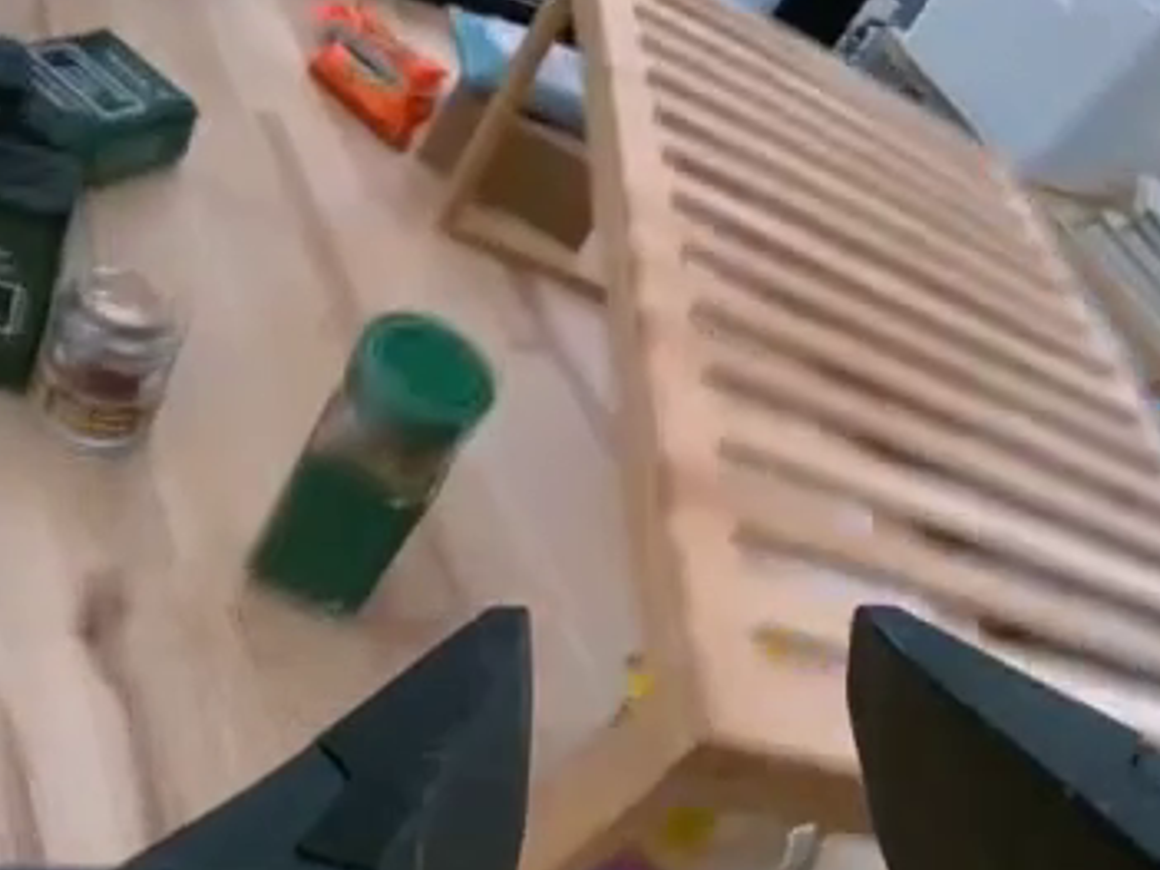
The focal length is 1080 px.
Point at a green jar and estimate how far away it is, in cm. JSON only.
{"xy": [414, 398], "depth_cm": 31.1}
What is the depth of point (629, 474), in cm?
26.2
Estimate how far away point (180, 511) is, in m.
0.372
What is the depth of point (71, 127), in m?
0.418
